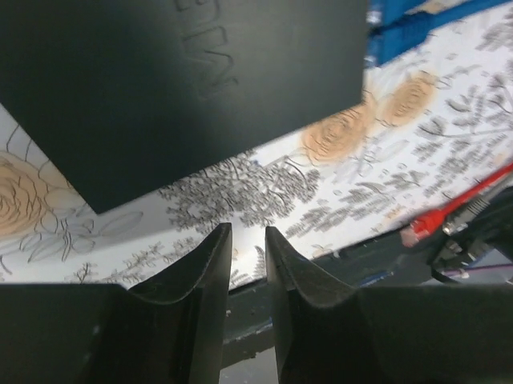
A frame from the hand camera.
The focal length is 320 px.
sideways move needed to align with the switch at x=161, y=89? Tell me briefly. Maybe 2.6cm to the left.
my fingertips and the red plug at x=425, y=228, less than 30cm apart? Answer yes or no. Yes.
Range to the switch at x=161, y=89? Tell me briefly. It's 9.5cm away.
